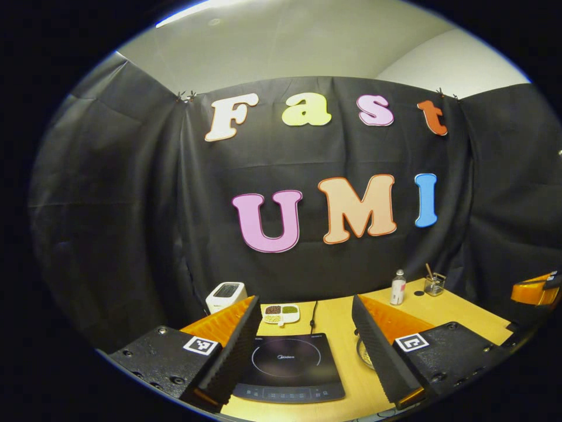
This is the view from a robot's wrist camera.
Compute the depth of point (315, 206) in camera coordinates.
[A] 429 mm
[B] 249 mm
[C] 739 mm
C
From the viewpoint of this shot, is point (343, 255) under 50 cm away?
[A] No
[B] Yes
A
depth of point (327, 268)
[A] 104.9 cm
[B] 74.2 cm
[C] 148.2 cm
B
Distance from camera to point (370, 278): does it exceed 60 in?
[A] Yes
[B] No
B
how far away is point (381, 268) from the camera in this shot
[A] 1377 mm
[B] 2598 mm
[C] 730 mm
C
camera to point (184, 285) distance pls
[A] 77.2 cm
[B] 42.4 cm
A
